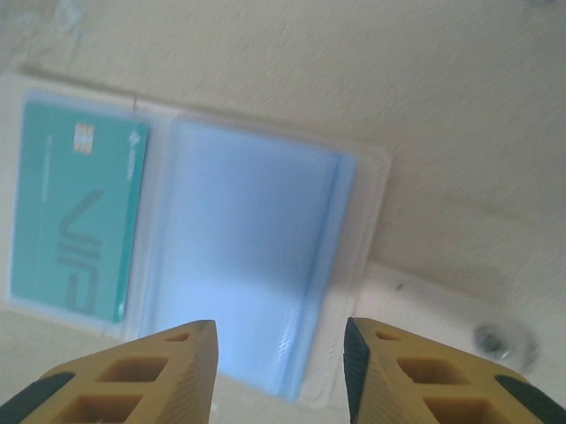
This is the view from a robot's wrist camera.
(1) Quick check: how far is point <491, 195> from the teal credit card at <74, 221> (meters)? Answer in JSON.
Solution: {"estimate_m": 0.165}
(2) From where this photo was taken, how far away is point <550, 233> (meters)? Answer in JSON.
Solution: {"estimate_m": 0.119}
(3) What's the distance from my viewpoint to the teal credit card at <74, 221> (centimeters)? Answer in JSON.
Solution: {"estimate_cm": 14.9}
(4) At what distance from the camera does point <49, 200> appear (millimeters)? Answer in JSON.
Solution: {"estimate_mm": 151}
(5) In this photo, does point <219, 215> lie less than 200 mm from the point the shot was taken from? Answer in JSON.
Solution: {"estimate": true}
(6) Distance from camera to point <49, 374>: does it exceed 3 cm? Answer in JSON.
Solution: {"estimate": true}
